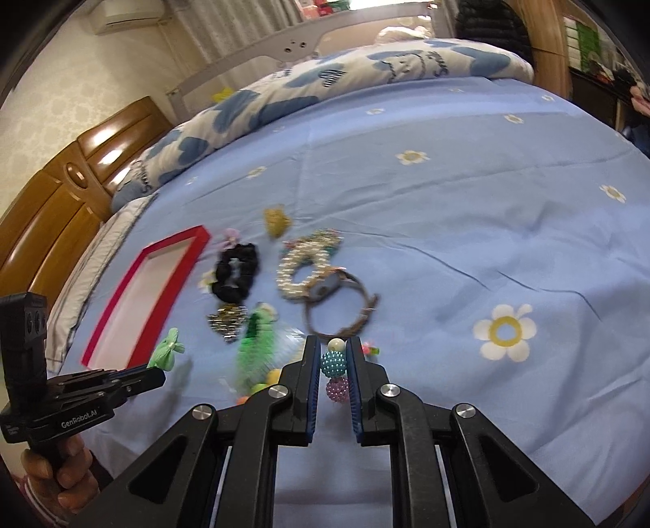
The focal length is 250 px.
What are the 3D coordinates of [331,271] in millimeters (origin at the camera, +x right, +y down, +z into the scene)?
(1, -7, 219)

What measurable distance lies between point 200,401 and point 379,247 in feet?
0.745

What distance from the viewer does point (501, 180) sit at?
24.7cm

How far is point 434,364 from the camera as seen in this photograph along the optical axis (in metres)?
0.150

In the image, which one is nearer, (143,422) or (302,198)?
(143,422)

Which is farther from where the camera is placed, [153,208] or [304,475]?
[153,208]

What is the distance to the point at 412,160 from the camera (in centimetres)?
33.6

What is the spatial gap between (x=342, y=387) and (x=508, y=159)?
1.255ft

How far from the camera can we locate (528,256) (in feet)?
0.567

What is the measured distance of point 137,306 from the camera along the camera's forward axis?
1.115ft

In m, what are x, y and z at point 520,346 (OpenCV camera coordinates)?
(0.127, 0.045, 0.128)

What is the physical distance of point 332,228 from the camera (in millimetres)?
288

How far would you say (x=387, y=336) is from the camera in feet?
0.588

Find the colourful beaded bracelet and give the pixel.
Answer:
[333, 364]

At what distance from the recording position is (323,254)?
0.810 feet

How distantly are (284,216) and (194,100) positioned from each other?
1783mm

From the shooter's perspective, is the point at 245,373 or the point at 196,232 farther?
the point at 196,232

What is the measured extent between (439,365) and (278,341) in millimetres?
122
